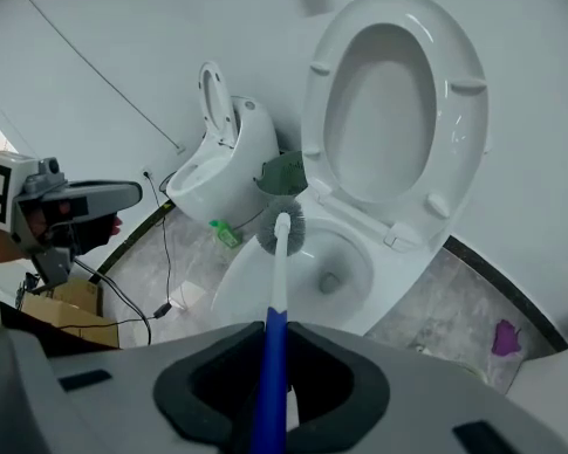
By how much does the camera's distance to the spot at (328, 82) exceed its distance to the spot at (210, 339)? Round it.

21 centimetres.

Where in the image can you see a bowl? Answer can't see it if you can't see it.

(344, 255)

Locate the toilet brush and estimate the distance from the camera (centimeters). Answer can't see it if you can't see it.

(276, 286), 13 centimetres

